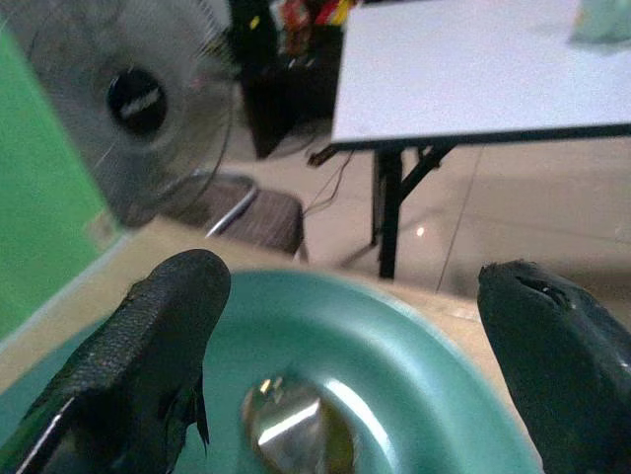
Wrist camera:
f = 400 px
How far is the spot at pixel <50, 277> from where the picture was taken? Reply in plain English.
The camera depth at the spot at pixel <50, 277> is 27.5 centimeters.
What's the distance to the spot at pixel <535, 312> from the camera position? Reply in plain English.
The spot at pixel <535, 312> has a depth from the camera of 7.5 centimeters.
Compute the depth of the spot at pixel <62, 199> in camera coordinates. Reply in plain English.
Seen from the camera, the spot at pixel <62, 199> lies at a depth of 27.3 centimeters.
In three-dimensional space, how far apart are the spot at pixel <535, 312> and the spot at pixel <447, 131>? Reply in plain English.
The estimated distance from the spot at pixel <447, 131> to the spot at pixel <535, 312> is 35.9 centimeters.
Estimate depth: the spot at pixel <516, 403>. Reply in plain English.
The camera's distance to the spot at pixel <516, 403> comes out to 8.4 centimeters.
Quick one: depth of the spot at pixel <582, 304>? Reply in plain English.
The spot at pixel <582, 304> appears at a camera distance of 7.1 centimeters.
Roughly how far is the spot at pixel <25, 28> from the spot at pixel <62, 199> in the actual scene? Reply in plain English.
The 3D distance between the spot at pixel <25, 28> and the spot at pixel <62, 199> comes to 32.2 centimeters.
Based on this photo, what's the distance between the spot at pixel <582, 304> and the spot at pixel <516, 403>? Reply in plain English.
As the crow flies, the spot at pixel <582, 304> to the spot at pixel <516, 403> is 2.7 centimeters.
